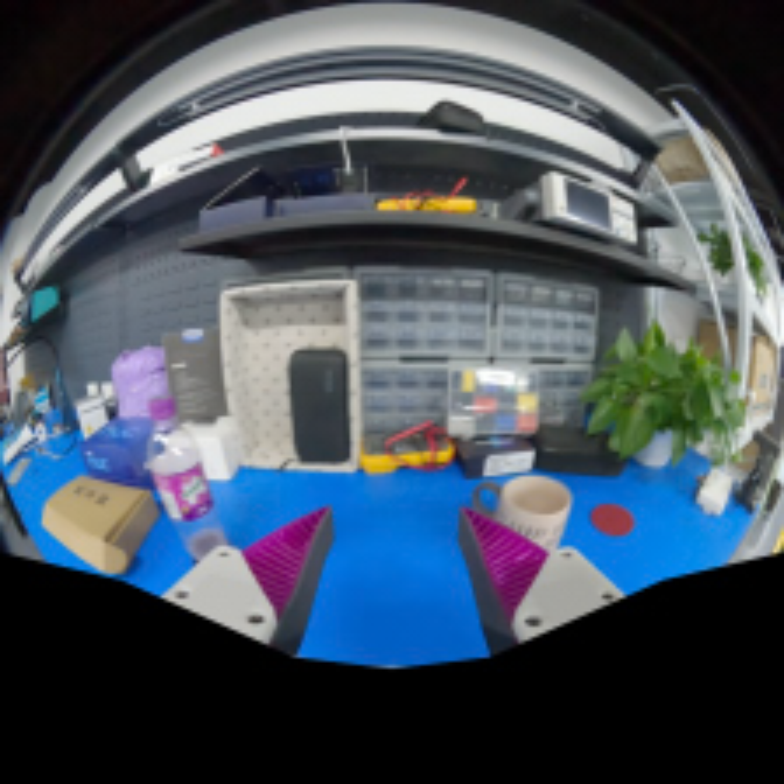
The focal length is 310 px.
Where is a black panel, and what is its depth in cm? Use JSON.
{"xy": [316, 393], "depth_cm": 52.2}
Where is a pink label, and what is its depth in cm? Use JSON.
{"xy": [183, 488], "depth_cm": 23.0}
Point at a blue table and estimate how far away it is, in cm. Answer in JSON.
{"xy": [393, 526], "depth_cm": 41.6}
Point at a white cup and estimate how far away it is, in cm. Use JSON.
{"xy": [218, 449], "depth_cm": 49.0}
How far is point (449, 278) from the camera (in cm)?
55.9
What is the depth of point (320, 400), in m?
0.525
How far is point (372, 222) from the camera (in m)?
0.408
